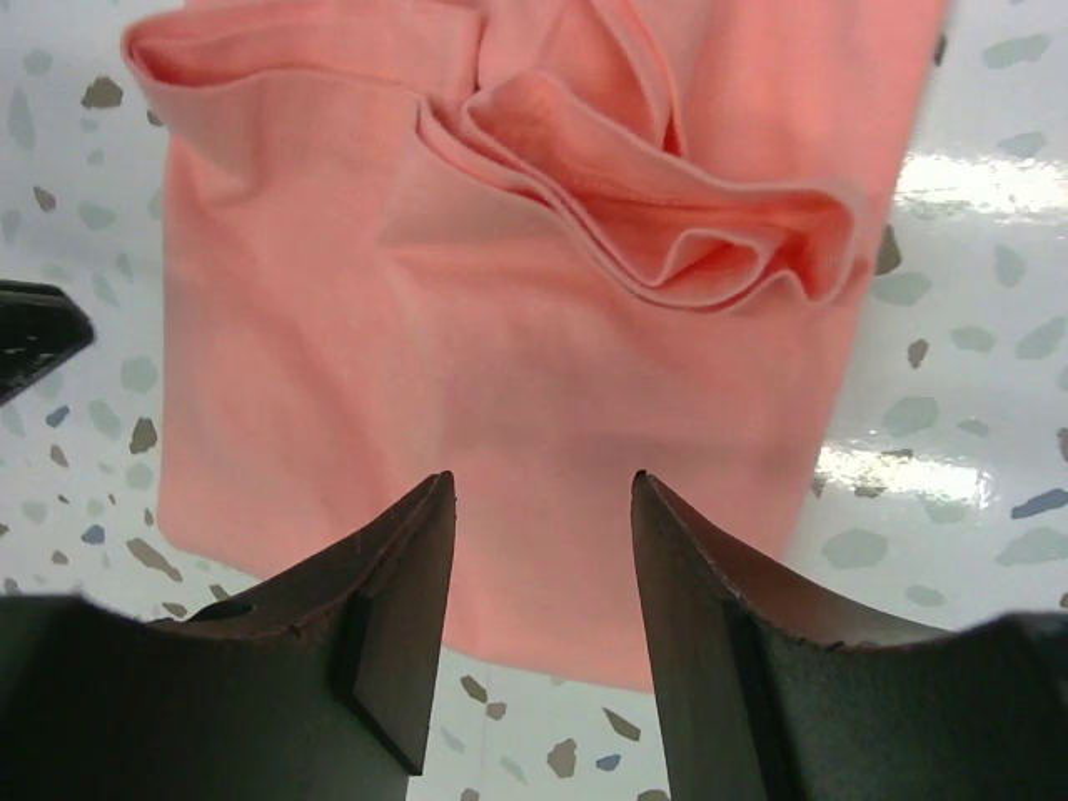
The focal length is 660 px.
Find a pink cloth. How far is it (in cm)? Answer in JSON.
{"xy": [539, 249], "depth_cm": 18.9}
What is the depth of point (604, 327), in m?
0.194
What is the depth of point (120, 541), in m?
0.299
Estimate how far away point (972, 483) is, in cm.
19.9
